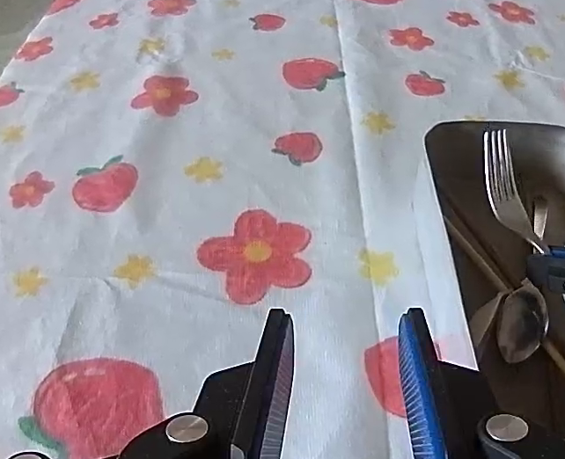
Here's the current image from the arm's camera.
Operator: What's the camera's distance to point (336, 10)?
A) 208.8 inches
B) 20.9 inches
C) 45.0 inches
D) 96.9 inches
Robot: B
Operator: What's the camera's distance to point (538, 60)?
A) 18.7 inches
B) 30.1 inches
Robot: A
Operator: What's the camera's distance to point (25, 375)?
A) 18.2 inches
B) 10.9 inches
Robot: B
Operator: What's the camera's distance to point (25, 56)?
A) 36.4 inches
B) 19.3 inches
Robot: B
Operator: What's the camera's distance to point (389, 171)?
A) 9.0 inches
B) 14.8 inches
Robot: B
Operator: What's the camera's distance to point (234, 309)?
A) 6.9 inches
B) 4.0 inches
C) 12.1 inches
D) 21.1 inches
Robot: C
